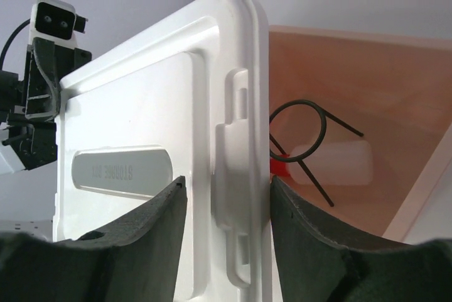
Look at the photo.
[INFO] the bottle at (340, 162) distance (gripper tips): 30 centimeters
